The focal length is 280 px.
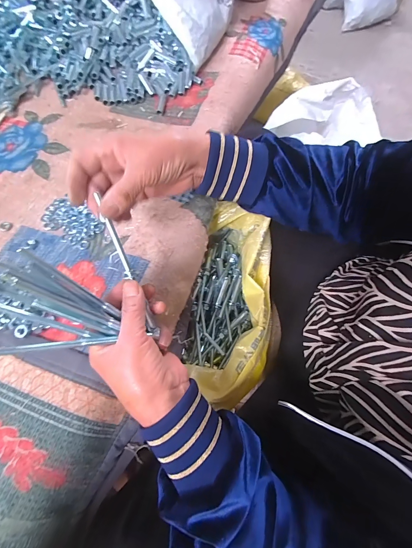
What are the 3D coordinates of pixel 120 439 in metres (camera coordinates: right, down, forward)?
(-0.094, 0.182, 0.308)

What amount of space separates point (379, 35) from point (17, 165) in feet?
7.586

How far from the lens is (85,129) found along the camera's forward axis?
0.465m

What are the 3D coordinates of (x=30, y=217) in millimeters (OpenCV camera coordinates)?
(-243, -79, 389)

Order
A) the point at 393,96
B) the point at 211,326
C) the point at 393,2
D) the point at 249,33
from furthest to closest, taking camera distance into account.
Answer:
1. the point at 393,2
2. the point at 393,96
3. the point at 249,33
4. the point at 211,326

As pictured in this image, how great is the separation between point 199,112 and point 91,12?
0.320m

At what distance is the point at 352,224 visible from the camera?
0.326 metres

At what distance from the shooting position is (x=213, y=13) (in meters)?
0.533

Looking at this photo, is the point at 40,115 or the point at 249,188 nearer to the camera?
the point at 249,188

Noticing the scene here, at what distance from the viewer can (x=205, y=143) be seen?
0.278 metres

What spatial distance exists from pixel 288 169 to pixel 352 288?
177 millimetres

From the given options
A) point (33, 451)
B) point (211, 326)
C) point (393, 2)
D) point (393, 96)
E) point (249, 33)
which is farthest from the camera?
point (393, 2)

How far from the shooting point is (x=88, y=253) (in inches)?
14.25

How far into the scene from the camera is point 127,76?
19.76 inches

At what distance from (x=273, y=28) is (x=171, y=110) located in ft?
1.206

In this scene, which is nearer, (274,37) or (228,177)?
(228,177)

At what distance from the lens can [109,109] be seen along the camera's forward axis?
19.49 inches

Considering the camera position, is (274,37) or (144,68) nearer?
(144,68)

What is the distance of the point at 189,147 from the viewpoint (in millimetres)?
271

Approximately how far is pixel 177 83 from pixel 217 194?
33.3 centimetres

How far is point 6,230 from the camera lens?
379 millimetres

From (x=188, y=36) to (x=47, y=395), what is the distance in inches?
23.72

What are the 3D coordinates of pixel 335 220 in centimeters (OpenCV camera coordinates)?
(15.5, -6.4, 33.7)
